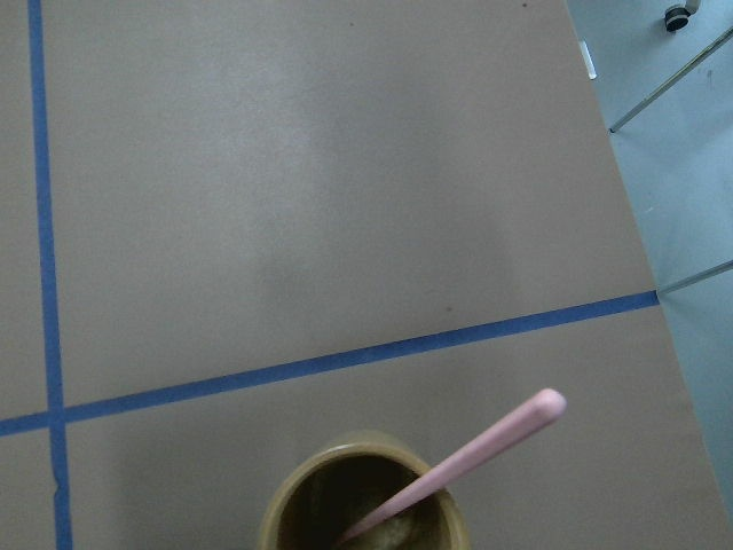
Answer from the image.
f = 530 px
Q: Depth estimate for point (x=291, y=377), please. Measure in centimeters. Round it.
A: 34 cm
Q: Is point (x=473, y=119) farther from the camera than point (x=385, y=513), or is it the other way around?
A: point (x=473, y=119)
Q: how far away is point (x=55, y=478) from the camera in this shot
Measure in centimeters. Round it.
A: 33 cm
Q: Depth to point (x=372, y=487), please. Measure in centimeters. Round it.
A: 32 cm
